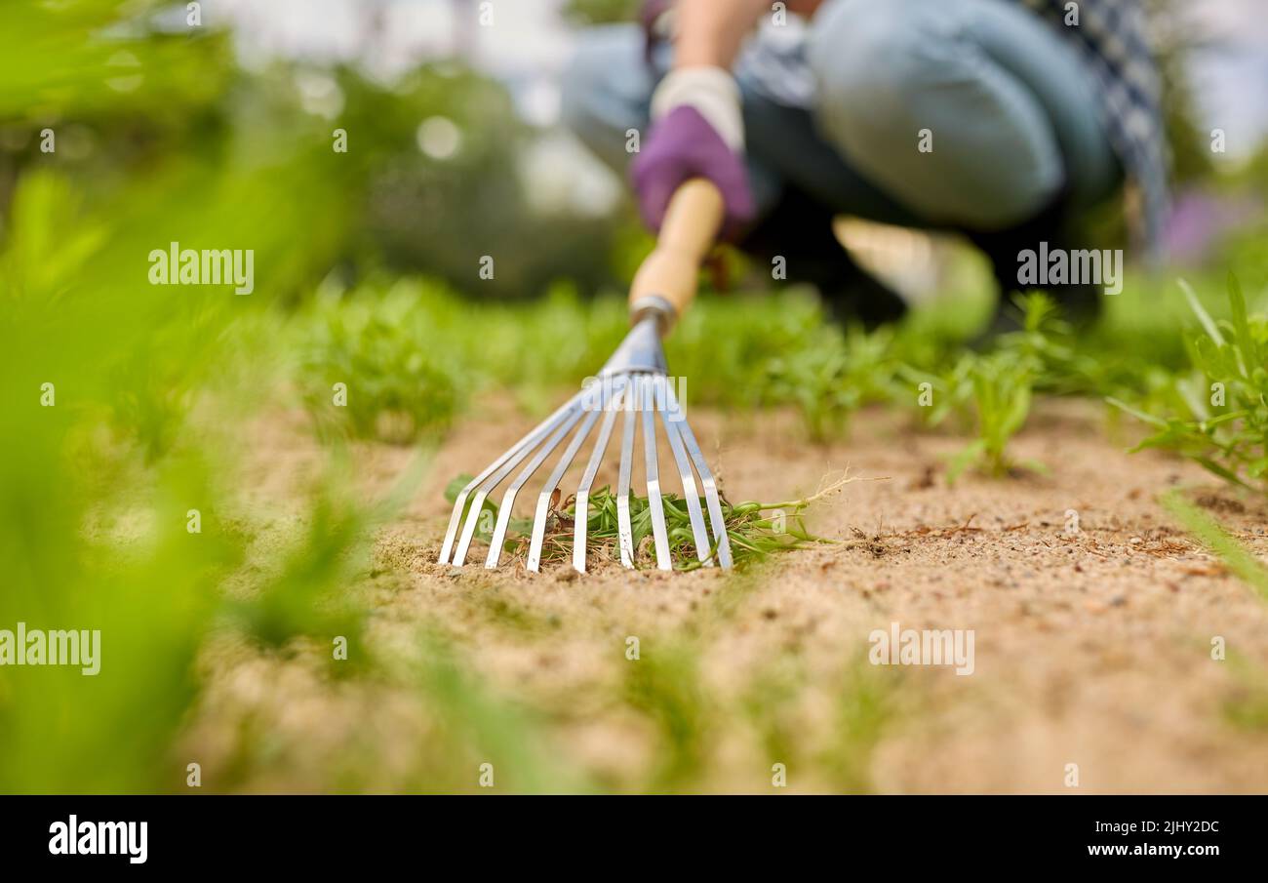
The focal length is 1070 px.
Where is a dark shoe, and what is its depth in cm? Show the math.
Position in the image: (822, 261)
Opposite edges: (768, 215), (895, 321)
Span in pixels = sqrt((895 - 768)^2 + (321 - 215)^2) = 165 px
Physical span: about 17.9 cm
Distance from the camera = focal length * physical span / span in pixels = 1070 * 17.9 / 165 = 116.1 cm
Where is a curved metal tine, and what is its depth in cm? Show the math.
Position in the image: (624, 476)
Opposite edges: (621, 562), (632, 377)
Span in pixels = sqrt((632 - 621)^2 + (562 - 377)^2) = 185 px
Physical span: about 8.0 cm
Distance from the camera = focal length * physical span / span in pixels = 1070 * 8.0 / 185 = 46.3 cm
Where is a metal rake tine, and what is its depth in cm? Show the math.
Position in the image: (590, 484)
Opposite edges: (574, 569), (615, 391)
Span in pixels = sqrt((615 - 574)^2 + (569 - 391)^2) = 183 px
Physical span: about 7.8 cm
Distance from the camera = focal length * physical span / span in pixels = 1070 * 7.8 / 183 = 45.6 cm
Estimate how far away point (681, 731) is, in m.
0.305
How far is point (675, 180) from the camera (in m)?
0.665
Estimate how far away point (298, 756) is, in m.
0.303
